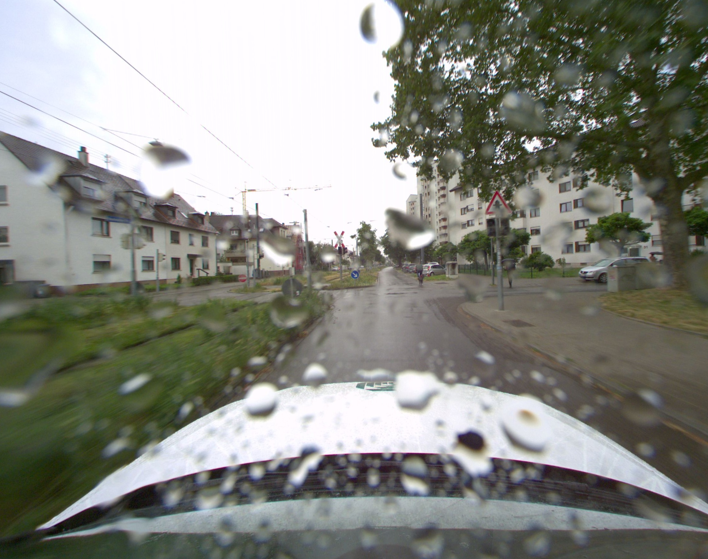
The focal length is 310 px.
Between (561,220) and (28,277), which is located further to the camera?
(561,220)

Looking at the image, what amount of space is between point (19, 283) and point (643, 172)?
3476cm

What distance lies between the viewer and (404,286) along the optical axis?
2213 cm

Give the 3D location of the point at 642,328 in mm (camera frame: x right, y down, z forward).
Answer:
(5903, 995, 5946)

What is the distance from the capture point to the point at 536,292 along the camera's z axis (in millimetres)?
14566

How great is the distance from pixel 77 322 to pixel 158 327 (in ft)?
11.8

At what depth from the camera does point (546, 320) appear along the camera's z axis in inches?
288

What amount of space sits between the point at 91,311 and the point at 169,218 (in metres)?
26.1

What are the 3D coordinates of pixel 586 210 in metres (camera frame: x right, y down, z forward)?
(29.56, -8.61, 36.79)

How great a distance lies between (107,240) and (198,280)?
8.20 m

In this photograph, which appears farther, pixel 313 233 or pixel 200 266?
pixel 200 266

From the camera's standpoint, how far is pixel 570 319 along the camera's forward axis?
7.27 m

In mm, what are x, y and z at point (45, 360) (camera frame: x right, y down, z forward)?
(-5157, 1320, 5744)

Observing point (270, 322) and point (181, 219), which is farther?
point (181, 219)

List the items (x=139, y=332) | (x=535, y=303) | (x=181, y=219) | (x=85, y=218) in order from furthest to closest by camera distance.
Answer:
(x=181, y=219), (x=85, y=218), (x=535, y=303), (x=139, y=332)

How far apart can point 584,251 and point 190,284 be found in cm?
4606

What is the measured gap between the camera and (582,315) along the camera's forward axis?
763 cm

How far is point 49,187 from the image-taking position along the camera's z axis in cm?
2224

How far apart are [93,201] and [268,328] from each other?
2677 cm

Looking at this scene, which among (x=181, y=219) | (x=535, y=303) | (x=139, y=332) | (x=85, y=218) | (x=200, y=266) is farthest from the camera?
(x=200, y=266)

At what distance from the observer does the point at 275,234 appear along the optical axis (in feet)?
193

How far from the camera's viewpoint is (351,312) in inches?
885

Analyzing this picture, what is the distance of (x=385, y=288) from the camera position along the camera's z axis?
21978 millimetres
